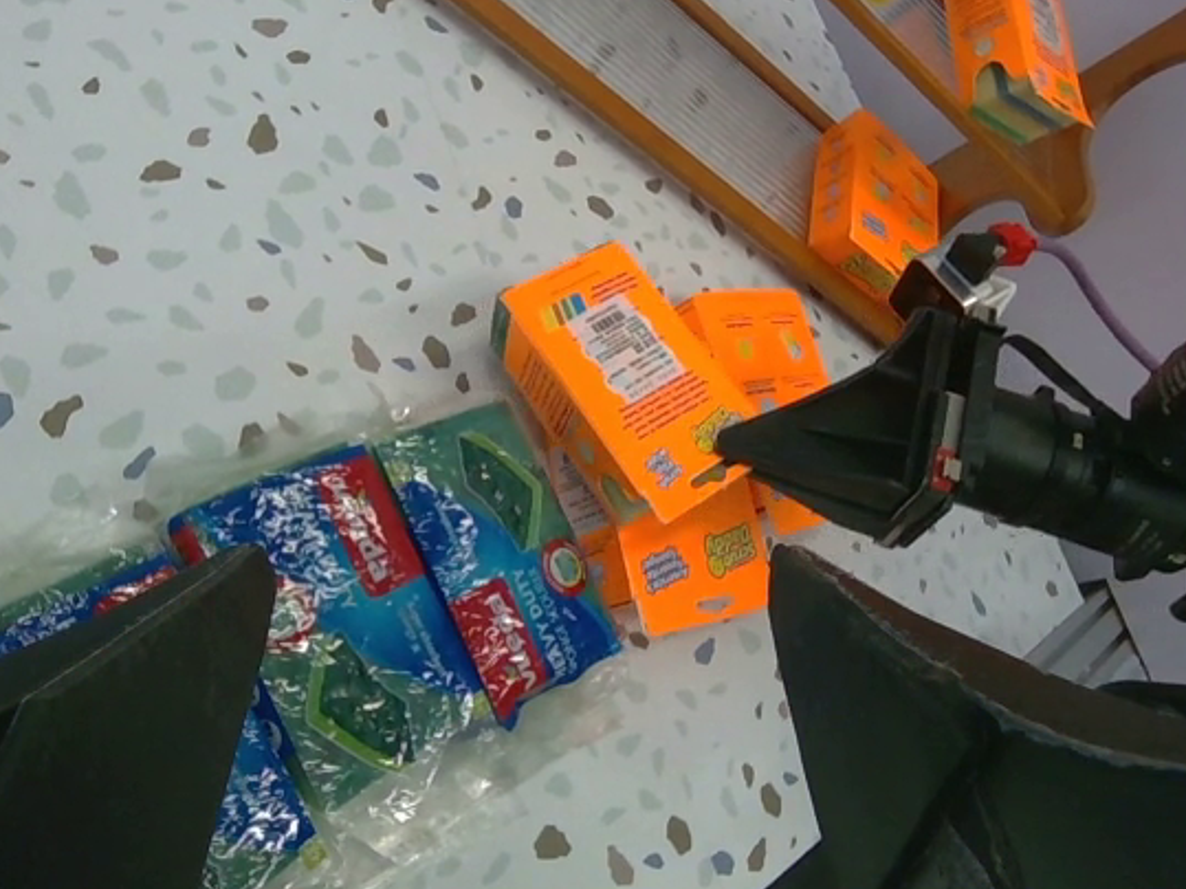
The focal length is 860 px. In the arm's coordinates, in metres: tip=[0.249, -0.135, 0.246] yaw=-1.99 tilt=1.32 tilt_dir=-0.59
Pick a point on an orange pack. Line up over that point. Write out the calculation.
Orange pack: at (621, 388)
Going straight down, the gripper lands at: (199, 698)
Offset right in the image ~ 0.141 m
Offset up in the image ~ 0.135 m
Image right, in the arm's axes = (cos(yaw), sin(yaw)) = (cos(-1.99), sin(-1.99)) = (-0.407, -0.913)
Image up, in the arm's axes = (-sin(yaw), cos(yaw)) = (0.913, -0.407)
Move = offset right * image right + offset up * image up = 0.141 * (-0.407, -0.913) + 0.135 * (0.913, -0.407) = (0.066, -0.184) m
Goal = tip + move = (0.249, -0.135) + (0.066, -0.184) = (0.315, -0.319) m
Length of the move = sqrt(0.066**2 + (-0.184)**2) = 0.195 m
Lined up to begin with (within 0.02 m)? 0.195 >= 0.02, so no
